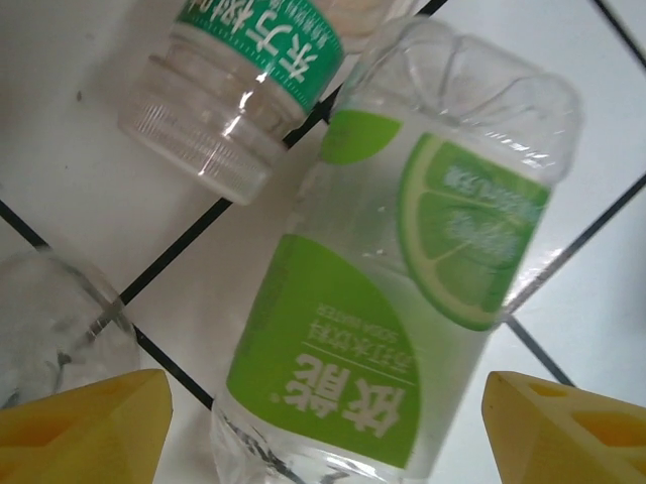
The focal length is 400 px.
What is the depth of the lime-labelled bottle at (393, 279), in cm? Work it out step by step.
Real span ≈ 5.4 cm
Edges: (286, 233), (498, 325)
Span in the image = √((498 - 286)² + (325 - 233)²) = 231 px
Depth = focal length · real span / span in the image = 400 · 5.4 / 231 = 9.4 cm
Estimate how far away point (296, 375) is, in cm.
8.7
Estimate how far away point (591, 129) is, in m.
0.14
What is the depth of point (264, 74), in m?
0.09
